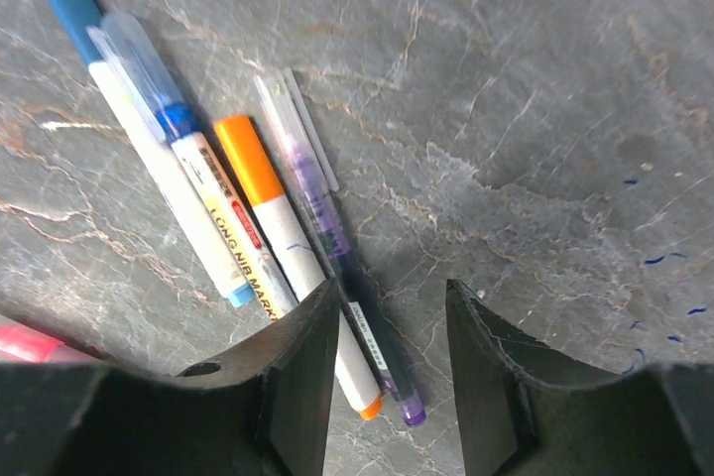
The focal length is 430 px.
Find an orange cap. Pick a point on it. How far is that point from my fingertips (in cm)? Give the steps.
Where the fingertips would meet: pixel (393, 287), depth: about 15.0 cm
Orange cap: pixel (234, 128), depth: about 14.3 cm
Ahead = object depth - fingertip depth = 14.3 - 15.0 = -0.7 cm
Right of the fingertips: about -5.3 cm
Down from the fingertips: about -5.4 cm
Total distance = sqrt(ahead^2 + right^2 + down^2) = sqrt((-0.7)^2 + (-5.3)^2 + (-5.4)^2) = 7.6 cm
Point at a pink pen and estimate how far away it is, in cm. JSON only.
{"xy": [21, 344], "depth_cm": 16.6}
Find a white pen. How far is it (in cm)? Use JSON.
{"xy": [216, 263], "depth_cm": 15.4}
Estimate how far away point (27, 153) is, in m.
0.155
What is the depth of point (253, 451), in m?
0.060
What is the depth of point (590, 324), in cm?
16.5
